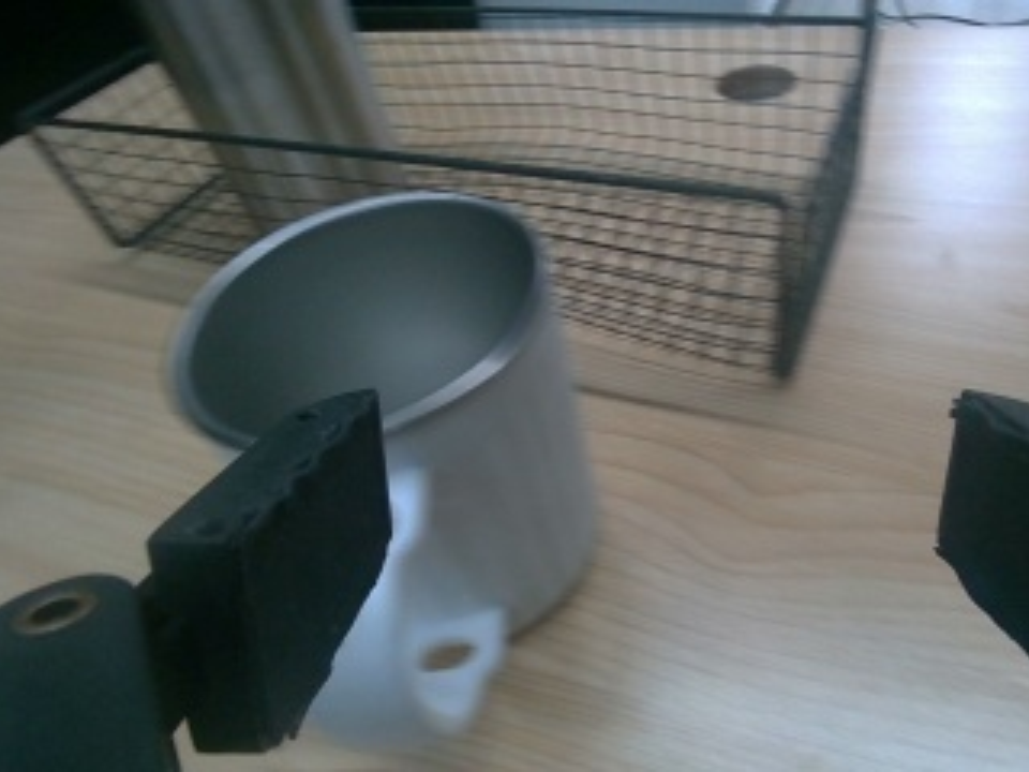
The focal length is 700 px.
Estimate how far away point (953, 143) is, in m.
0.349
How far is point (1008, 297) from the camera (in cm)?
27.0
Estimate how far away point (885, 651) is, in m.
0.188
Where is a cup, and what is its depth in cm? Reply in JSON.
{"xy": [390, 297], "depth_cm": 20.1}
